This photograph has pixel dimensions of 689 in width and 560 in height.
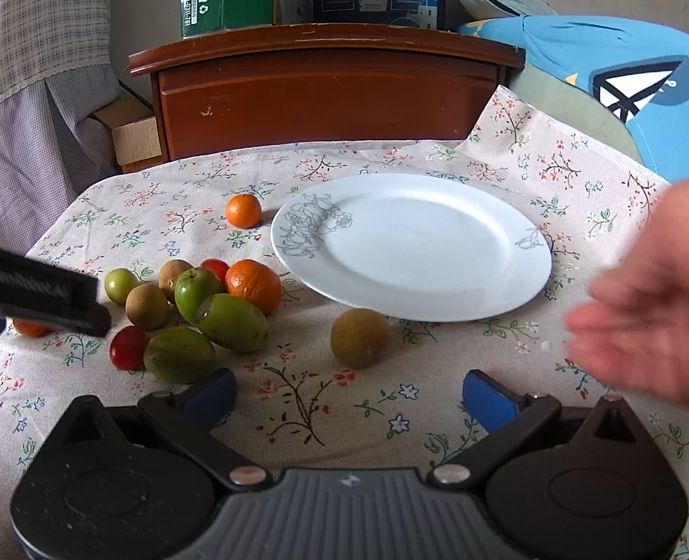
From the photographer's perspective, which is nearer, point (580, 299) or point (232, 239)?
point (580, 299)

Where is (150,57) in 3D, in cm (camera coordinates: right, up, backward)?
(-22.8, 26.4, -29.9)

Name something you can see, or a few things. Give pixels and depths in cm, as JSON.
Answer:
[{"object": "white plate", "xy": [414, 244], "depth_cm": 24.5}, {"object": "lone brown fruit", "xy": [360, 337], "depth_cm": 15.3}, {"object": "small orange", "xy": [242, 209], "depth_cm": 26.4}, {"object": "wooden cabinet", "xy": [326, 90], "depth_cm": 37.0}]

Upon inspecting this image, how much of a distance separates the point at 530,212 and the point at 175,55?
0.422m

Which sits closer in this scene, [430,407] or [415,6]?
[430,407]

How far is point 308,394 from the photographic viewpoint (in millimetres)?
149

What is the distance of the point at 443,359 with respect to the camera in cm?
16.5

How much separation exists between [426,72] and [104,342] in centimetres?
42.6

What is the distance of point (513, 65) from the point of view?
34.6 cm

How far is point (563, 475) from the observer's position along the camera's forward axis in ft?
0.156

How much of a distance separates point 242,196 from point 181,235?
0.199 feet

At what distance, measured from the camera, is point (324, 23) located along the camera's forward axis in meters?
0.306

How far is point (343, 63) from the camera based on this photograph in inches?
13.75

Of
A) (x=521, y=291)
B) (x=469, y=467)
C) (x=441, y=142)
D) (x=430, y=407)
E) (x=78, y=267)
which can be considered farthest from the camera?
(x=441, y=142)

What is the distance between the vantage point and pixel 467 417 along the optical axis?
0.137 m

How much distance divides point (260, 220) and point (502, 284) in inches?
7.61

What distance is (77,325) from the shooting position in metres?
0.096

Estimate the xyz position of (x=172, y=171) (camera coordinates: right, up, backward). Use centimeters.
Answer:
(-21.6, 13.8, -38.4)
